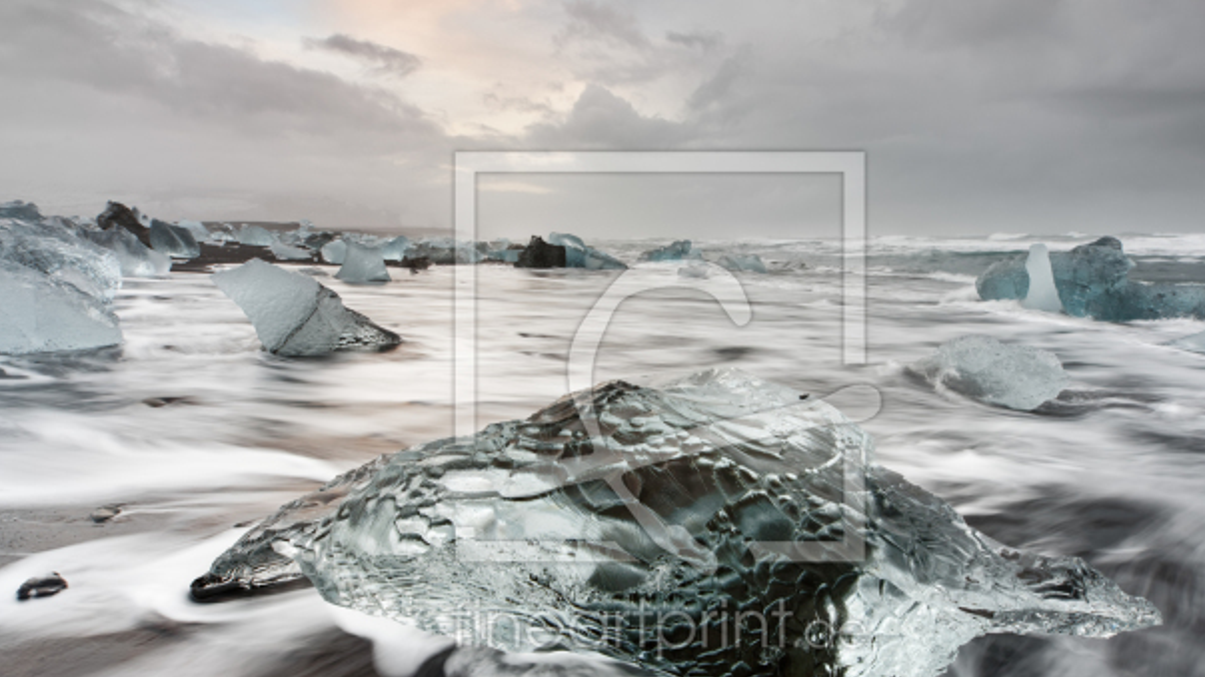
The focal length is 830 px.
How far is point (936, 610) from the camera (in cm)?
124.3
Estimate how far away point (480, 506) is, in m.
1.274
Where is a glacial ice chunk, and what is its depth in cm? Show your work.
Position in the image: (674, 546)
Opposite edges: (250, 530), (1154, 610)
Size in pixels = √((1154 - 250)² + (610 - 530)²) = 908 px
Physical size ≈ 139.3 cm
Depth = focal length × physical size / size in pixels = 830 × 139.3 / 908 = 127.3 cm
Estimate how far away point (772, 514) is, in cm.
124.9
